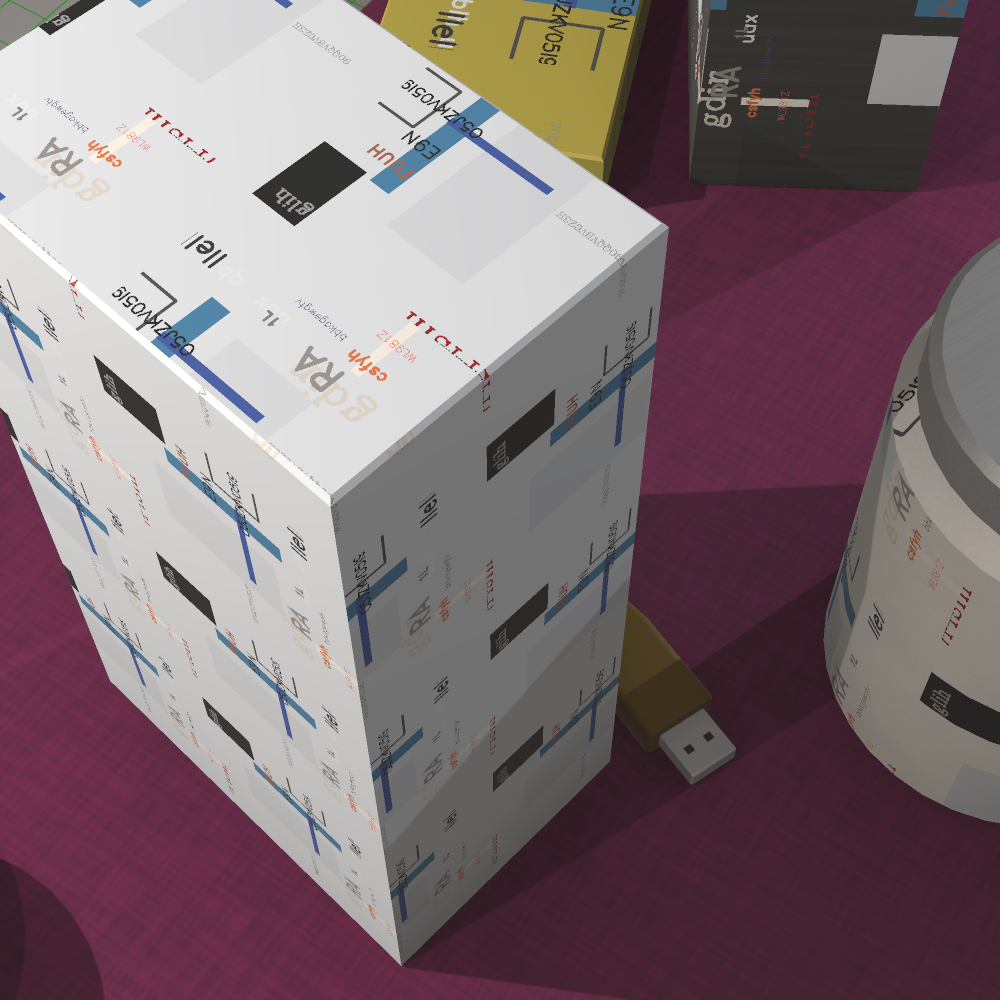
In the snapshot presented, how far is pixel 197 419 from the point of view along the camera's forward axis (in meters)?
0.242

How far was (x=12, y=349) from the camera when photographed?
28.9cm

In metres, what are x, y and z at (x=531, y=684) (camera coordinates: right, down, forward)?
(0.006, 0.033, 0.325)

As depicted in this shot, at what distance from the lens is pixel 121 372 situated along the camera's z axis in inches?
9.99

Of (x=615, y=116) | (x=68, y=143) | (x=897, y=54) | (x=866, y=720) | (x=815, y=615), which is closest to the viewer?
(x=68, y=143)

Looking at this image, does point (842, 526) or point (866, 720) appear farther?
point (842, 526)

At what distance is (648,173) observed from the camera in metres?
0.493

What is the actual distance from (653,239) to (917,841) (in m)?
0.190

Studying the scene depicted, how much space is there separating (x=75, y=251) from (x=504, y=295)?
0.194ft

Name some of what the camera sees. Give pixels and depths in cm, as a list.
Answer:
- box [329, 424]: 23.1 cm

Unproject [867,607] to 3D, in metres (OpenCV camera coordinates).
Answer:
(0.074, 0.022, 0.365)

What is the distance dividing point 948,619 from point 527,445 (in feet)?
0.374

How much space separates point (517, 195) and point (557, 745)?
14.2 cm

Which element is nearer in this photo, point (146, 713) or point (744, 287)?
point (146, 713)

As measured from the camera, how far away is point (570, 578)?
30.7cm

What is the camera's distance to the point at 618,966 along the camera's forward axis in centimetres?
37.3

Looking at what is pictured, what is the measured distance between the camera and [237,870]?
385 millimetres

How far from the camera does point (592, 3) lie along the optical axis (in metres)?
0.498
